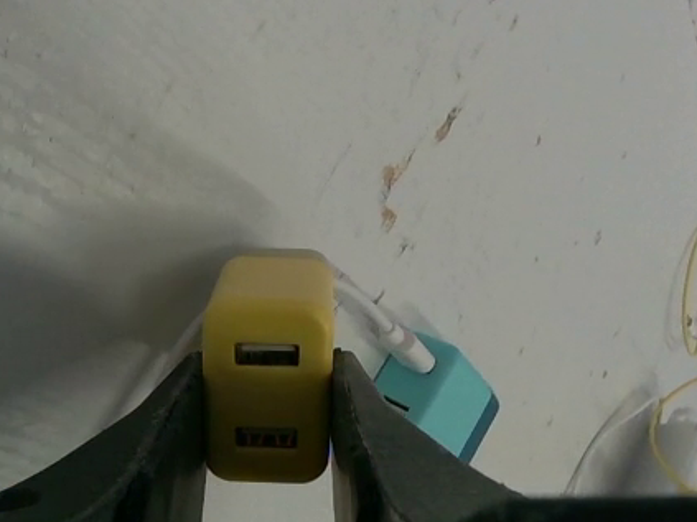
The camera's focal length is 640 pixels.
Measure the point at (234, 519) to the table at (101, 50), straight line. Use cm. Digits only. 14.0
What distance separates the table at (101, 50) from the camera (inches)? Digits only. 5.1
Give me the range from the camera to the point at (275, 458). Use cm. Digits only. 12.7
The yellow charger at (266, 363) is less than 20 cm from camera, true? yes
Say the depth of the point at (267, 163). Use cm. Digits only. 17.1
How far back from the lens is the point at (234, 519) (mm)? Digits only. 195
